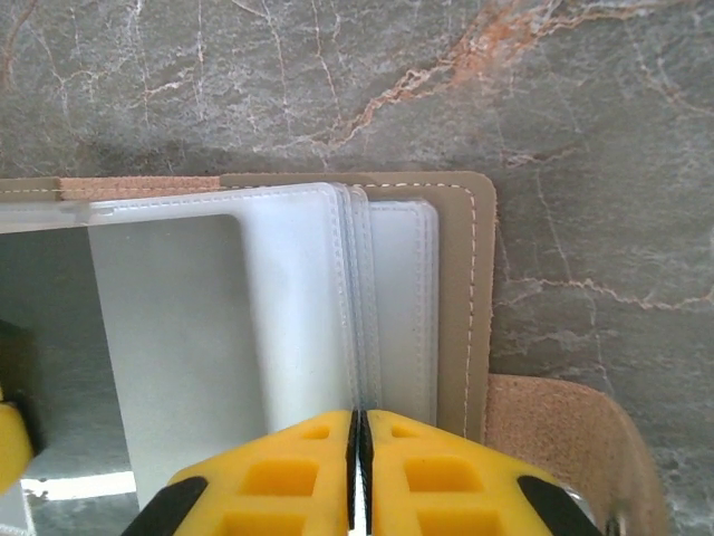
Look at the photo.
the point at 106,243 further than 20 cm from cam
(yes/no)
no

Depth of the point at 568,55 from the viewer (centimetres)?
7.6 cm

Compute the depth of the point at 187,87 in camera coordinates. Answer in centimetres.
10.0 cm

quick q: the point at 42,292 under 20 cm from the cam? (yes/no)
yes

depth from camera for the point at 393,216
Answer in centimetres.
8.6 cm

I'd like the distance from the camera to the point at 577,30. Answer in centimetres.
7.5 cm

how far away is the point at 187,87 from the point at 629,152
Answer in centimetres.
9.3 cm

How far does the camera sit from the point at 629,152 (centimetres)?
7.6 cm

